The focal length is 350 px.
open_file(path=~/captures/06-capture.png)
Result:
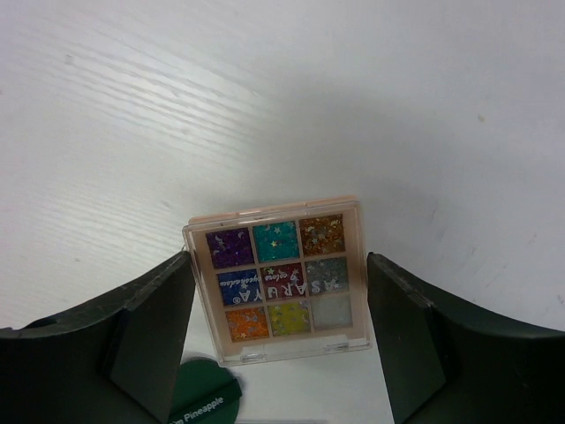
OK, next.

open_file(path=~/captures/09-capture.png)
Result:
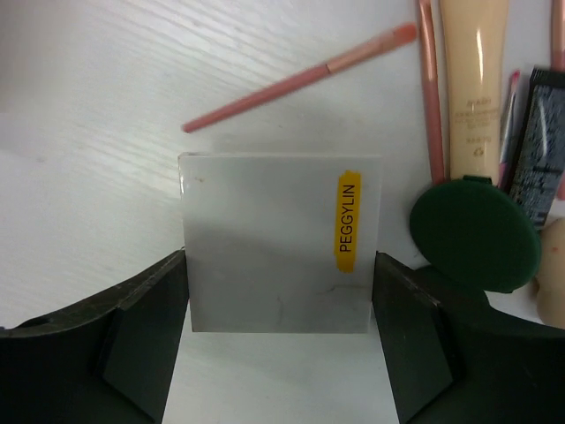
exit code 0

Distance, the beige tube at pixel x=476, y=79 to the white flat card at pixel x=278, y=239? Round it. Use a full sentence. The straight-line distance between the beige tube at pixel x=476, y=79 and the white flat card at pixel x=278, y=239 is 10 centimeters.
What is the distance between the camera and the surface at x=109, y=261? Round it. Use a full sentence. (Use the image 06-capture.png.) In camera coordinates, the surface at x=109, y=261 has a depth of 19 centimeters.
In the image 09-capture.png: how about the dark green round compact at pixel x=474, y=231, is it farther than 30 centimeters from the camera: No
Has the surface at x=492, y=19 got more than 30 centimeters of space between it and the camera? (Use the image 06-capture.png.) No
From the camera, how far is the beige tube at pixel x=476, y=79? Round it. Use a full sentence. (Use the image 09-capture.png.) In camera coordinates, the beige tube at pixel x=476, y=79 has a depth of 13 centimeters.
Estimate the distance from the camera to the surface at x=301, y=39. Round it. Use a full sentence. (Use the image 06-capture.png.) Seen from the camera, the surface at x=301, y=39 lies at a depth of 17 centimeters.
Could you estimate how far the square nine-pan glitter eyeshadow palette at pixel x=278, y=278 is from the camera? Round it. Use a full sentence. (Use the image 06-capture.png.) Relative to the camera, the square nine-pan glitter eyeshadow palette at pixel x=278, y=278 sits at a depth of 15 centimeters.
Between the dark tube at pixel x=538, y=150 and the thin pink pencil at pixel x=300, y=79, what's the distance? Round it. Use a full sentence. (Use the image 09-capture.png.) distance from the dark tube at pixel x=538, y=150 to the thin pink pencil at pixel x=300, y=79 is roughly 10 centimeters
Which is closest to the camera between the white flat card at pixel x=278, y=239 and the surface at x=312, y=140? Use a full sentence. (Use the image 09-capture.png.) Of the surface at x=312, y=140 and the white flat card at pixel x=278, y=239, the one nearer the lens is the white flat card at pixel x=278, y=239.
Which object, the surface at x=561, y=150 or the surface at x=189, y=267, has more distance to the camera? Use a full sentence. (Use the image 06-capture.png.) Of the two, the surface at x=561, y=150 and the surface at x=189, y=267, the farther is the surface at x=561, y=150.
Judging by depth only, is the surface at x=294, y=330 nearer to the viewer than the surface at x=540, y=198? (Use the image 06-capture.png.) Yes
